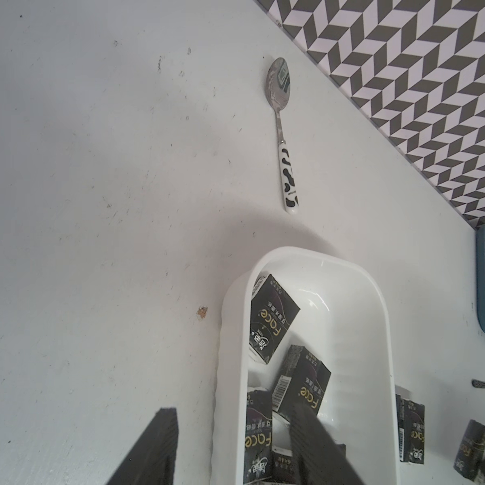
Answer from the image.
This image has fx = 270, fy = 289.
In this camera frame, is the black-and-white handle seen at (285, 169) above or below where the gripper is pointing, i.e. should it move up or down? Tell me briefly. Nudge it up.
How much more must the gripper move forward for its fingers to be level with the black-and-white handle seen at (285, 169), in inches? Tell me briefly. About 11.1 inches.
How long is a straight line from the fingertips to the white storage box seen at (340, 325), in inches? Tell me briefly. It measures 10.2 inches.
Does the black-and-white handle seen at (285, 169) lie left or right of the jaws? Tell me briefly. It's right for the black-and-white handle seen at (285, 169).
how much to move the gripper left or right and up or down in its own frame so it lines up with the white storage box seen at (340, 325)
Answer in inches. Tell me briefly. It's 5.7 inches to the right and 4.8 inches down.
